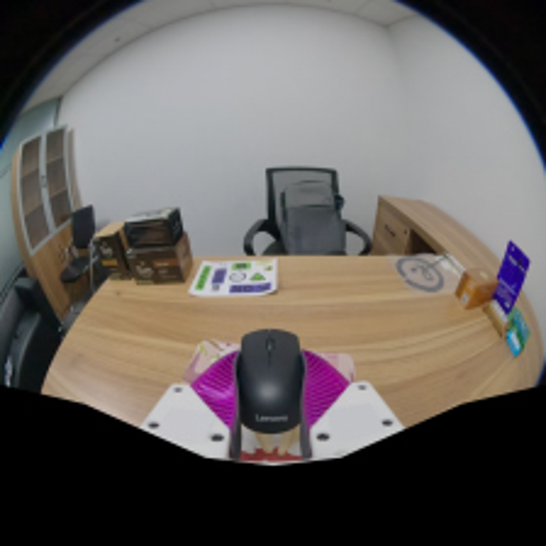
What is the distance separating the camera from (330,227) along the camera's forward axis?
1.044 metres

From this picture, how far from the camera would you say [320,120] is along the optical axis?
124.1 centimetres

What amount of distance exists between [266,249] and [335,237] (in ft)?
1.254

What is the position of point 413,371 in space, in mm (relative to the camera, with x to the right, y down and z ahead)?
(233, 166, 268)

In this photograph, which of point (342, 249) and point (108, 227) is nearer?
point (108, 227)

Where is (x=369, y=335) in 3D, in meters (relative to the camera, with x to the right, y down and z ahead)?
(0.172, 0.113, 0.345)

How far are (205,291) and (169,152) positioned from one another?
1513 mm

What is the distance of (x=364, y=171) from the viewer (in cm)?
143.2

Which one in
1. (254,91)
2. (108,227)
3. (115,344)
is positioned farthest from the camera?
(254,91)

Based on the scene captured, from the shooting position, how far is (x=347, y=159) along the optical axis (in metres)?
1.392

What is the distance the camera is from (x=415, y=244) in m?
0.900

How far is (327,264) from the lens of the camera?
21.19 inches

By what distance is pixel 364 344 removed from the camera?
32.9cm

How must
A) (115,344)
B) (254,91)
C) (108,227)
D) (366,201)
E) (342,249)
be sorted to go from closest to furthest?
(115,344) → (108,227) → (342,249) → (254,91) → (366,201)

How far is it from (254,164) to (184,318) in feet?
4.538

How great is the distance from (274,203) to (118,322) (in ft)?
3.330

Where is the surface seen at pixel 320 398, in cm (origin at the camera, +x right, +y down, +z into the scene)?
(2.3, 6.2, 8.9)

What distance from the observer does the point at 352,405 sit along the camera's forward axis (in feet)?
0.260

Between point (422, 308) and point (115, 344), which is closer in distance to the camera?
point (115, 344)

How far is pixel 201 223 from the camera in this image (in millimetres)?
1698

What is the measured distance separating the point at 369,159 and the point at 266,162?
0.801 meters

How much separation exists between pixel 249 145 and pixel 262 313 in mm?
1406

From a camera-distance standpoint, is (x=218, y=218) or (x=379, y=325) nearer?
(x=379, y=325)
